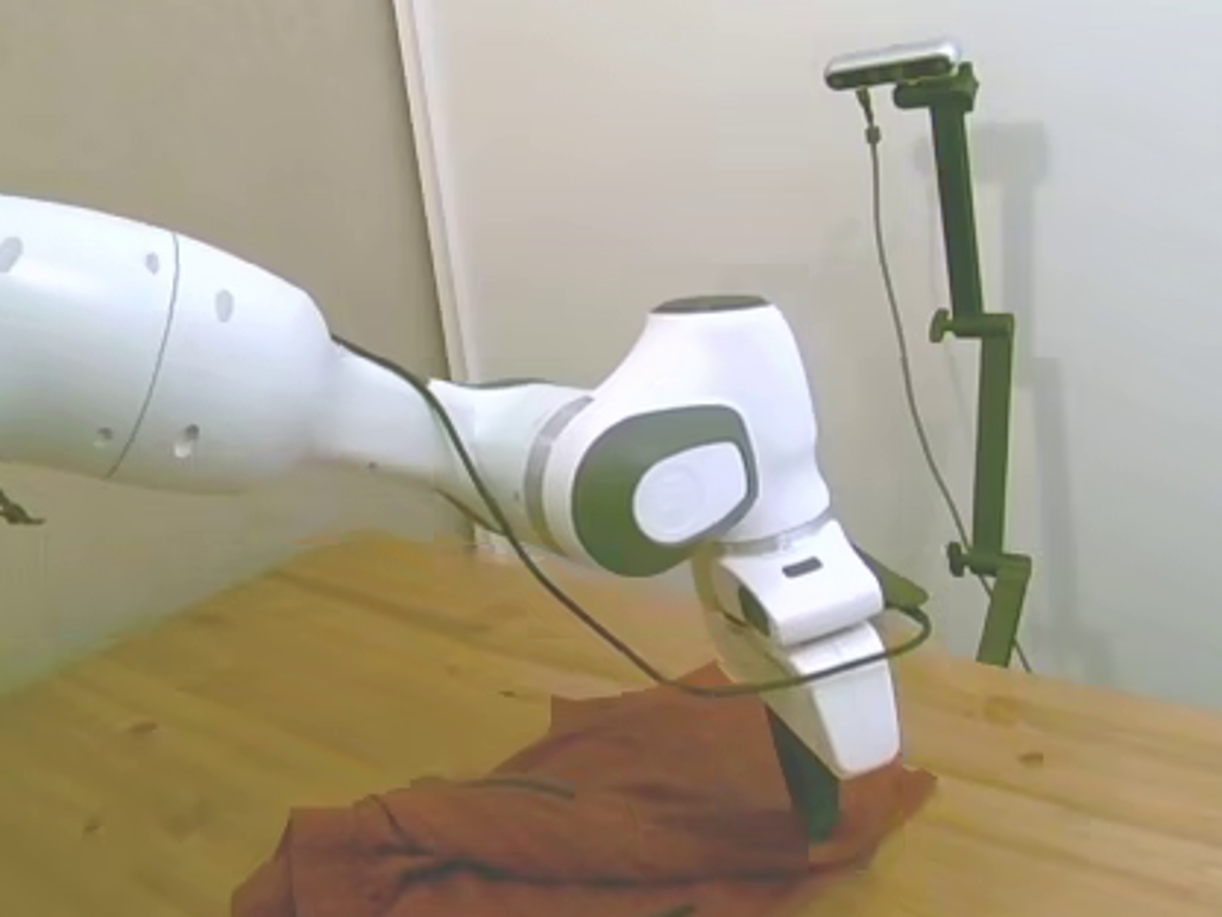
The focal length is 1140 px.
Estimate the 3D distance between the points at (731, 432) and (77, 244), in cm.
32.0
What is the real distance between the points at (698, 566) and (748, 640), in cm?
7.2
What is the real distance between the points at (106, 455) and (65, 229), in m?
0.09
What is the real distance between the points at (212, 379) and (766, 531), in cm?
31.9
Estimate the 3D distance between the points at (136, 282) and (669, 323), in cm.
28.4
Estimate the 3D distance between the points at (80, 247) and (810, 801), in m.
0.52
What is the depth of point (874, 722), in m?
0.59
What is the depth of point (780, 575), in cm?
61.6
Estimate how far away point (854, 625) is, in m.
0.60
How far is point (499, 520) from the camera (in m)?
0.65
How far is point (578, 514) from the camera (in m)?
0.57
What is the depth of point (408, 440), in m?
0.63
